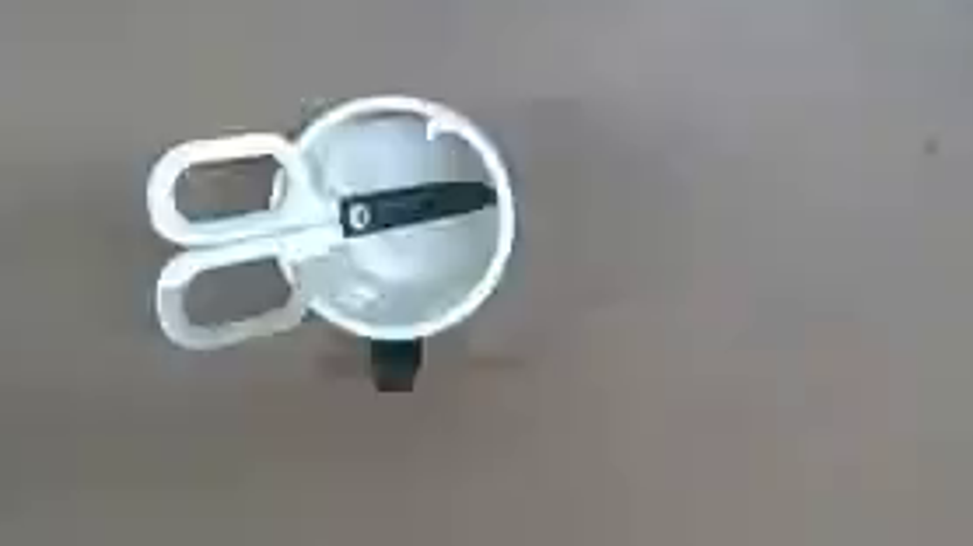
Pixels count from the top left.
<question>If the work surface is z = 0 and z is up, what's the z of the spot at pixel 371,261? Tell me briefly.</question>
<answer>Its height is 1.8 cm.</answer>
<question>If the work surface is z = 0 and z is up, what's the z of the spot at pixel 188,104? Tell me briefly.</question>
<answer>It's 0.0 cm up.</answer>
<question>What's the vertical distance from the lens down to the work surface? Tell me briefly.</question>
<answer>It's 60.8 cm up.</answer>
